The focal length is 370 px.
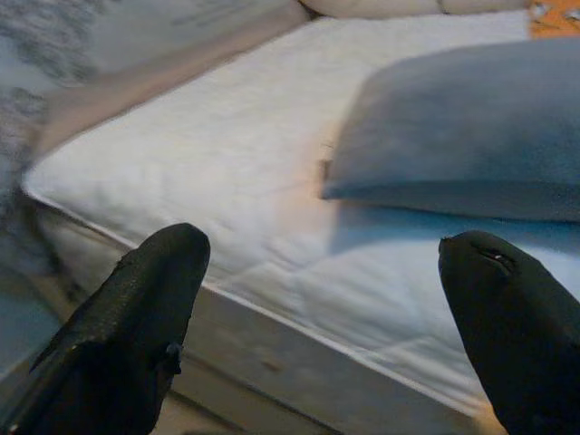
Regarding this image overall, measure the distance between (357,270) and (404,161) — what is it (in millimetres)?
123

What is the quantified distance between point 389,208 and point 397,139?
105 mm

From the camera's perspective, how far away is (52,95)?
0.704m

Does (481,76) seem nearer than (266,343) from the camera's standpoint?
Yes

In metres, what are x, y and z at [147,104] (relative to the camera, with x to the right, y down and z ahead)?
(-0.325, -0.249, 0.812)

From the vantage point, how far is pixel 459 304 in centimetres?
9.0

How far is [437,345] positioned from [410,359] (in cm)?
3.0

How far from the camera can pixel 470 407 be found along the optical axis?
0.331 metres

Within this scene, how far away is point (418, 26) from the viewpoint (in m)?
1.087

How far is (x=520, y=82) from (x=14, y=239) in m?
0.818

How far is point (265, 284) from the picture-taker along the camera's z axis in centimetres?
42.6

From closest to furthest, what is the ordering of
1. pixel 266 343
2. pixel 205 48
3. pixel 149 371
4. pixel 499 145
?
pixel 149 371, pixel 499 145, pixel 266 343, pixel 205 48

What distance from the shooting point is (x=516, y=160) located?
0.306m

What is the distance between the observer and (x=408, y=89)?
35.3cm

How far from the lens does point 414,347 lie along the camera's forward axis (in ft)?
1.163

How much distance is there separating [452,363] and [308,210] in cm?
22.0

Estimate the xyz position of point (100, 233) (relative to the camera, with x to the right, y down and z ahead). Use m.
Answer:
(-0.303, 0.024, 0.574)

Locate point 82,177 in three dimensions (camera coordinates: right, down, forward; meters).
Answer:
(-0.346, -0.066, 0.600)

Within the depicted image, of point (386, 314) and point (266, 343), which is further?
point (266, 343)

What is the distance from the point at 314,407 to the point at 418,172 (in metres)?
0.387

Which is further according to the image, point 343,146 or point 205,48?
point 205,48

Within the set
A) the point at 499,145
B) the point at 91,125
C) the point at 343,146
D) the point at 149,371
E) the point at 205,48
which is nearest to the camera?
the point at 149,371

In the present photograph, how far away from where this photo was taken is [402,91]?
35.4cm
